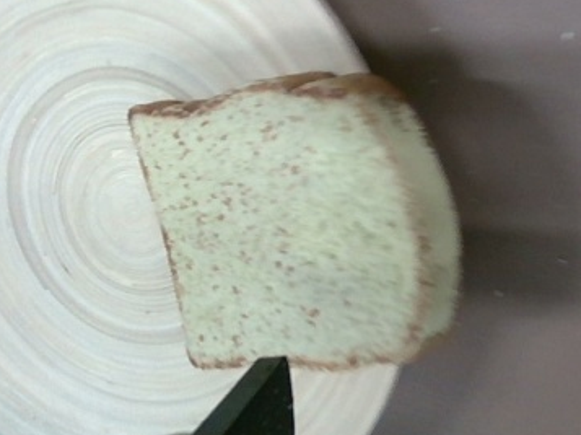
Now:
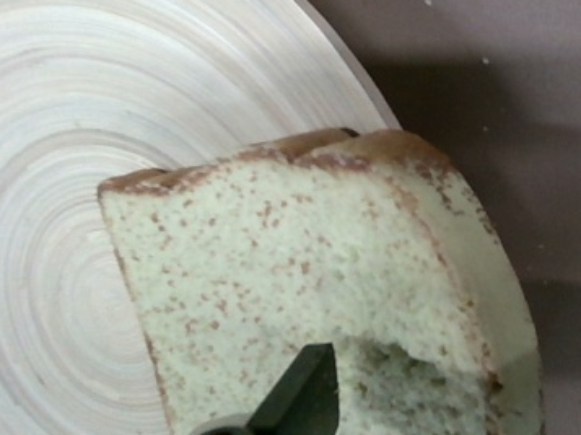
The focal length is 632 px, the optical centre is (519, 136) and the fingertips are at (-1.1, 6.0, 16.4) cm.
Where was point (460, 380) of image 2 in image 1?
[402, 244]
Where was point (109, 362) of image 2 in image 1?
[125, 256]
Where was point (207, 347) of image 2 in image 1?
[213, 235]
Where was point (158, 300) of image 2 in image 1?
[175, 200]
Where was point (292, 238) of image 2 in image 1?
[286, 148]
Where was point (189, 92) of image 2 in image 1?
[205, 40]
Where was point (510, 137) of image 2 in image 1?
[455, 97]
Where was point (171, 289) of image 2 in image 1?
[186, 190]
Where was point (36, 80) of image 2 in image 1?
[76, 25]
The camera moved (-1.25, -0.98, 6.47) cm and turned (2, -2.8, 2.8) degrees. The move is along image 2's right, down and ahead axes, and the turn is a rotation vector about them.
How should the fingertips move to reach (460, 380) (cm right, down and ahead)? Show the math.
Match in image 1: (402, 244)
Lens distortion: small
With the camera's turn undone = (402, 244) rotated by (-2, 2.8, -2.8) degrees = (439, 271)
Parallax in y = 271 − 380 = -109 px
Pixels from centre = 271 − 136 = 135 px
Depth = (focal length × move down − pixels from centre × move ahead) ÷ parallax = (632 × (-0.98) − 135 × 6.47) ÷ (-109) = (-619.36 − 873.45) ÷ (-109) = -1492.81 ÷ (-109) = 13.7 cm
Right of the camera = (x − centre x) × depth ÷ focal length = (460 − 519) × 13.7 ÷ 632 = -1.3 cm
Down from the camera = (y − centre y) × depth ÷ focal length = (380 − 136) × 13.7 ÷ 632 = 5.3 cm
Offset = (right, down, depth) − fingertips = (-1.3, 5.3, 13.7) − (-1.1, 6.0, 16.4) = (-0.2, -0.7, -2.7) cm
Between the fingers? maybe
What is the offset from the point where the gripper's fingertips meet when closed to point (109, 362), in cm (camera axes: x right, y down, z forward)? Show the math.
Match in image 1: (125, 256)
Lens distortion: small
With the camera's turn undone = (125, 256) rotated by (-2, 2.8, -2.8) degrees = (170, 293)
Parallax in y = 293 − 362 = -69 px
Pixels from centre = 293 − 136 = 157 px
Depth = (focal length × move down − pixels from centre × move ahead) ÷ parallax = (632 × (-0.98) − 157 × 6.47) ÷ (-69) = (-619.36 − 1015.79) ÷ (-69) = -1635.15 ÷ (-69) = 23.7 cm
Right of the camera ≈ -15.5 cm
Down from the camera ≈ 8.6 cm
Offset = (right, down, depth) − fingertips = (-15.5, 8.6, 23.7) − (-1.1, 6.0, 16.4) = (-14.4, 2.6, 7.3) cm
Between the fingers? no
